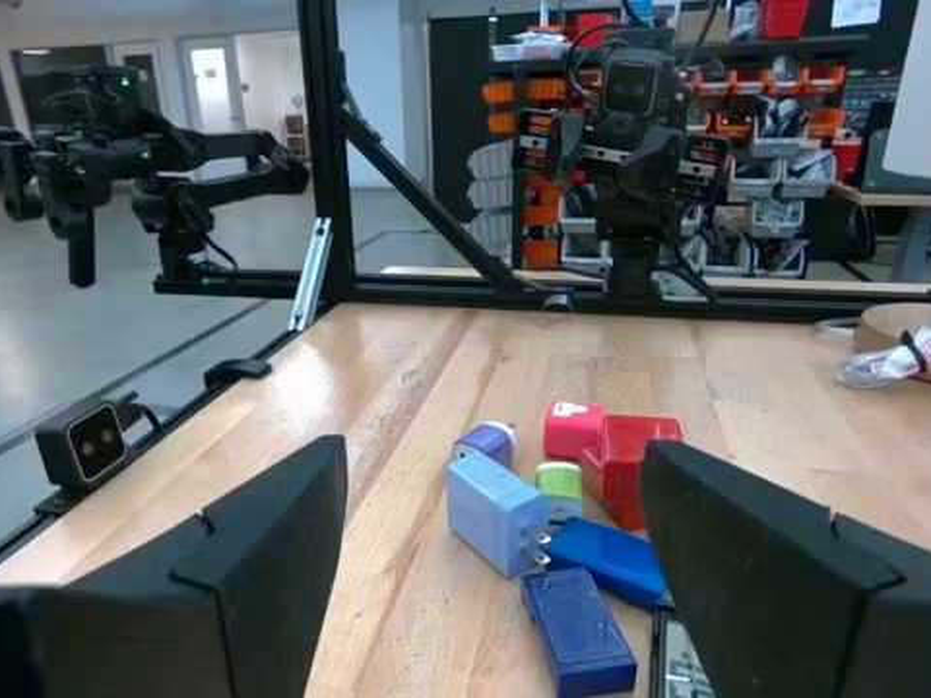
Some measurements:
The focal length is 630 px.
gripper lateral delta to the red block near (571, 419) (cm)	8.6 right
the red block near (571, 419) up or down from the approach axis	down
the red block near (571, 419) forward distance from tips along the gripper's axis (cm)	29.4
